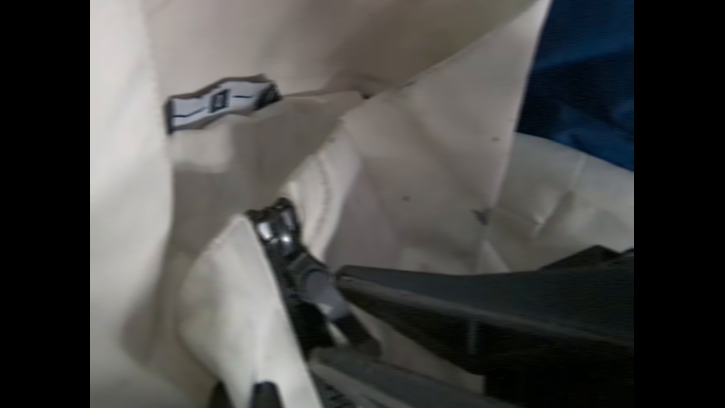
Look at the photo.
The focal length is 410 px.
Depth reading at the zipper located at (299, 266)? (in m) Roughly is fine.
approximately 0.12 meters

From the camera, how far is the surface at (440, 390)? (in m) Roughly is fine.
approximately 0.12 meters

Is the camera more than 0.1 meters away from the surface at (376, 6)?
yes

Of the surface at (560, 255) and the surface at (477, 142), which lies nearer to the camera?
the surface at (477, 142)

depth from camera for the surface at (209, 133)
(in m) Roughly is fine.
approximately 0.15 meters

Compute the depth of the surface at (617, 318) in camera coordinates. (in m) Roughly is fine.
approximately 0.14 meters

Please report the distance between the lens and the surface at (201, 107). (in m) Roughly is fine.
approximately 0.14 meters

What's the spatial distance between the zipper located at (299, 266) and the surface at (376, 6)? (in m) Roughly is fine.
approximately 0.11 meters

